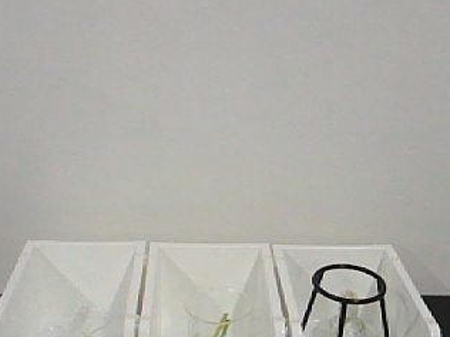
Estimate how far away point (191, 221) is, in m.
0.956
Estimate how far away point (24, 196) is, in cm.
93.9
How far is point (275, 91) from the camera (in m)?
0.879
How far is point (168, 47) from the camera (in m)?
0.860
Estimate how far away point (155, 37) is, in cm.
85.6
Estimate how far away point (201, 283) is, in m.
0.910
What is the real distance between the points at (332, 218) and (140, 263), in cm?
26.9
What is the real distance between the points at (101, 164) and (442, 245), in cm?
47.9
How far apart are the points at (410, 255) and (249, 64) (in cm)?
35.0
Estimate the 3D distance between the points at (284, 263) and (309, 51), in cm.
26.3
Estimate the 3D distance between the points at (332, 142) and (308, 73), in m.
0.096
